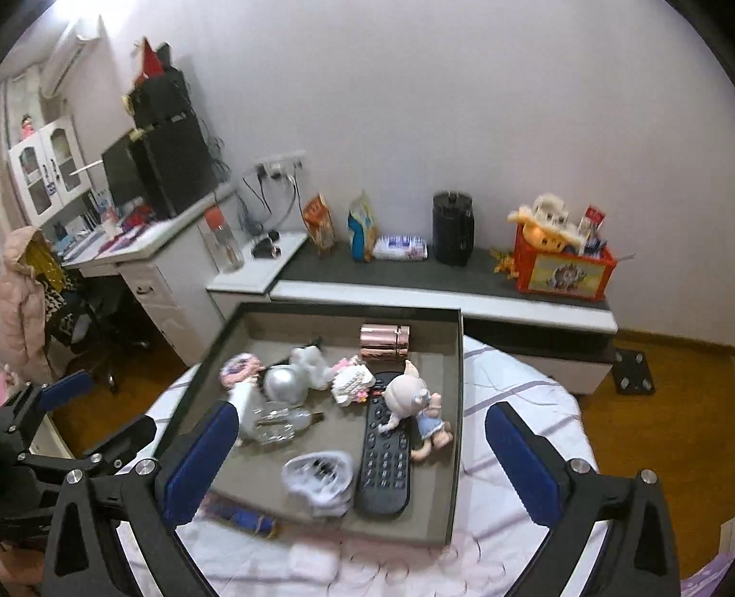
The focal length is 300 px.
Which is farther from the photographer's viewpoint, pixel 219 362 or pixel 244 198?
pixel 244 198

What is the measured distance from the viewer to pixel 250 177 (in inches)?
43.76

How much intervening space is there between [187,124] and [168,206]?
1.137 ft

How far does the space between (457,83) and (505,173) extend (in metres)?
0.34

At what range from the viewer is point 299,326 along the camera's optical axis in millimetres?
368

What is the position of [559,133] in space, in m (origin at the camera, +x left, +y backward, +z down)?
(-0.624, -0.701, -0.552)

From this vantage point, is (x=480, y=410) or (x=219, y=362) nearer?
(x=480, y=410)

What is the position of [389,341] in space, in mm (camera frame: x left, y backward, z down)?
(-23, -306, 44)

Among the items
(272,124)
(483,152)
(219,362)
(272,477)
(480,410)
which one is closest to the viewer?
(272,477)

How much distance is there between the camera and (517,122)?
73.6 cm

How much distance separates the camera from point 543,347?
79.5 cm

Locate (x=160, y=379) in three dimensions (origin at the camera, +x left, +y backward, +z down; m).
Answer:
(1.126, -1.277, 0.417)

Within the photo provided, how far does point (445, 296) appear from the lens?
0.88 metres

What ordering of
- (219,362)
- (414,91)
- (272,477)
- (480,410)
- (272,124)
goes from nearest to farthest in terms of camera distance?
(272,477), (480,410), (219,362), (414,91), (272,124)

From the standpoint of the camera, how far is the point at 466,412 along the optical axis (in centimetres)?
27.4

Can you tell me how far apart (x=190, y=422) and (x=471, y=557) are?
310mm

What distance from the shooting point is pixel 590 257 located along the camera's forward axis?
70.8 centimetres

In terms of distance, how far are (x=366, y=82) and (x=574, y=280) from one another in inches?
36.12

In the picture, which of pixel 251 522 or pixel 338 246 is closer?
pixel 251 522

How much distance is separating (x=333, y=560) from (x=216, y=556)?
122 millimetres

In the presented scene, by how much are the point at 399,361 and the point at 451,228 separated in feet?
2.27

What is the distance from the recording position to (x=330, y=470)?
21.4 centimetres

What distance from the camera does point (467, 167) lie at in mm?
892
